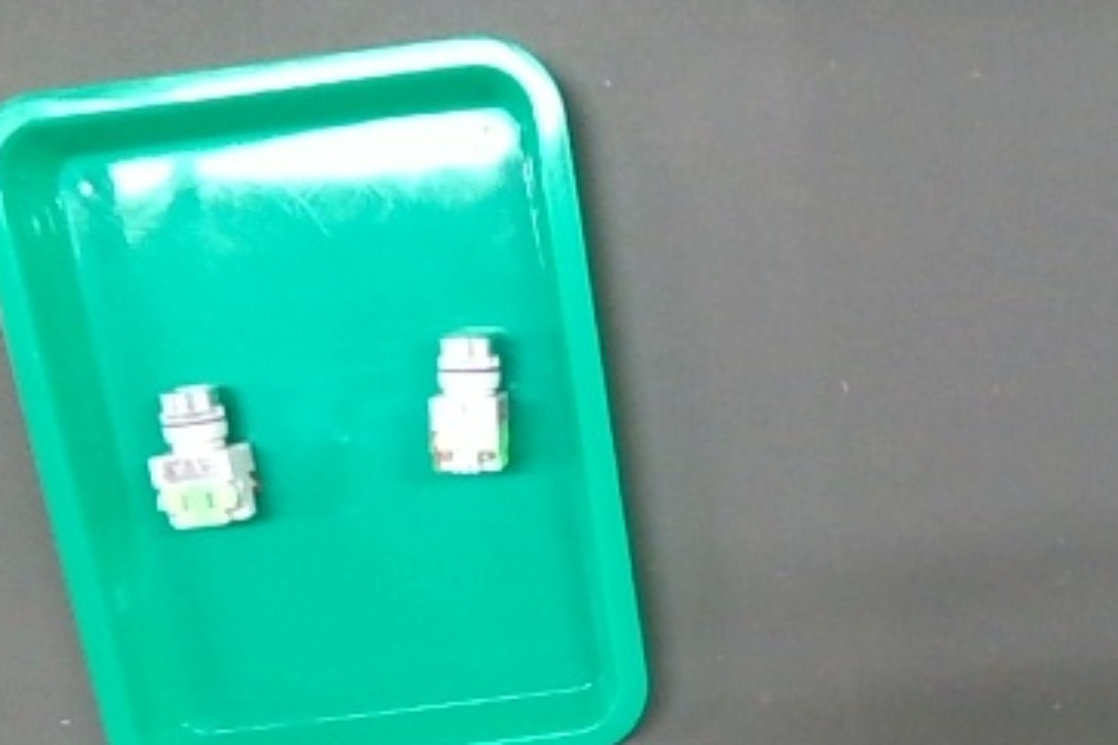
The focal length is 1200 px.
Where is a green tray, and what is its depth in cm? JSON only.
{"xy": [269, 229], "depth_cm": 55.1}
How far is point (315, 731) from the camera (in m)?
0.598
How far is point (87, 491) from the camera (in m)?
0.557
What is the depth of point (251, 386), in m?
0.567
